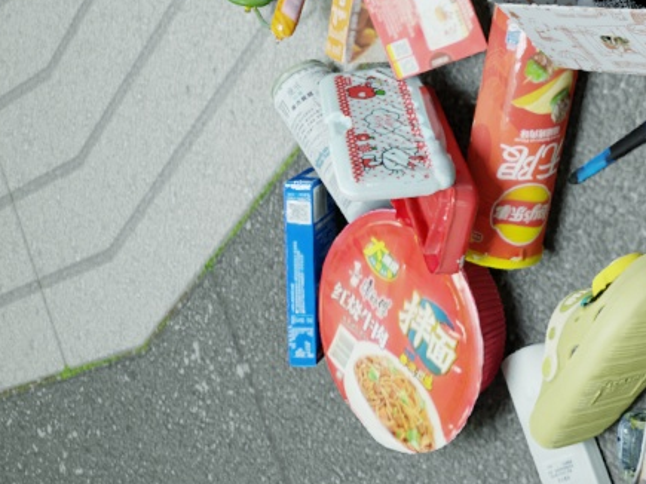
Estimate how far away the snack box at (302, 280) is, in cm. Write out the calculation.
Opposite edges: (309, 169), (314, 366)
Real size ≈ 16.8 cm
Apparent size = sqrt((314 - 309)^2 + (366 - 169)^2) = 197 px
Focal length ≈ 1360 px
Depth = focal length * real size / apparent size = 1360 * 16.8 / 197 = 116.0 cm
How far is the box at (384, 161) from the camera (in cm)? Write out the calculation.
Opposite edges: (357, 71), (448, 274)
Real size ≈ 16.5 cm
Apparent size = sqrt((448 - 357)^2 + (274 - 71)^2) = 222 px
Depth = focal length * real size / apparent size = 1360 * 16.5 / 222 = 101.1 cm
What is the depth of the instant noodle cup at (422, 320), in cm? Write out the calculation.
Opposite edges: (396, 210), (396, 451)
Real size ≈ 19.2 cm
Apparent size = 451 - 210 = 241 px
Depth = focal length * real size / apparent size = 1360 * 19.2 / 241 = 108.3 cm
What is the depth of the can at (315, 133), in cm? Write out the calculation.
Opposite edges: (297, 63), (357, 217)
Real size ≈ 13.9 cm
Apparent size = sqrt((357 - 297)^2 + (217 - 63)^2) = 165 px
Depth = focal length * real size / apparent size = 1360 * 13.9 / 165 = 114.6 cm
